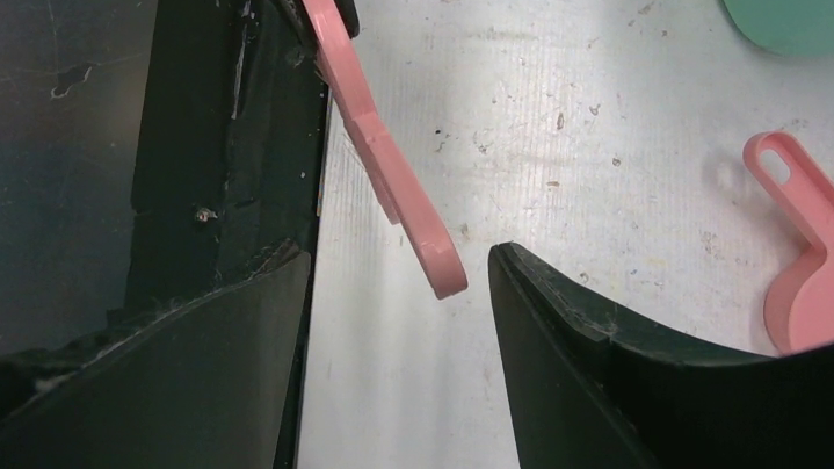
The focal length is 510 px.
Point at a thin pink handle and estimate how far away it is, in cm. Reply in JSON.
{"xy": [809, 199], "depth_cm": 28.4}
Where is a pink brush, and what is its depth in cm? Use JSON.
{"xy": [403, 199], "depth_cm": 13.7}
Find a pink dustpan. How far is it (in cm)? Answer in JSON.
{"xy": [833, 295], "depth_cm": 28.1}
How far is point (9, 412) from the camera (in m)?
0.042
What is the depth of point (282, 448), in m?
0.326
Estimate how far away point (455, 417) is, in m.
0.319
